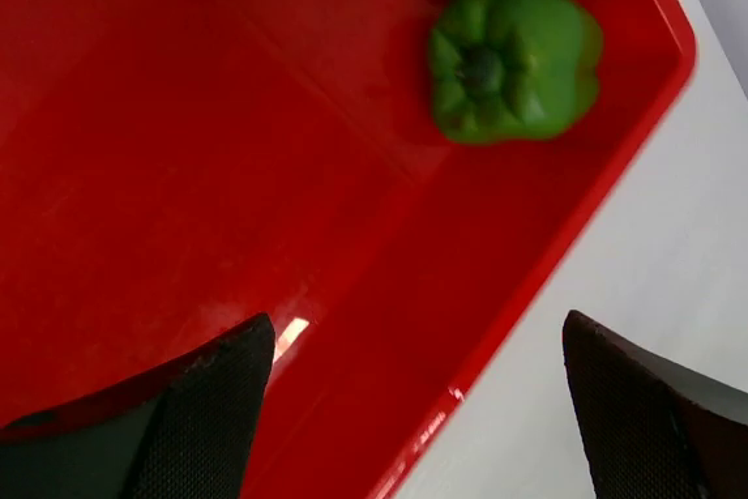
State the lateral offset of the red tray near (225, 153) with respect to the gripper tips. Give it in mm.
left: 85
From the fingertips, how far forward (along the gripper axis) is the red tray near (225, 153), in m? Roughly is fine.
0.10
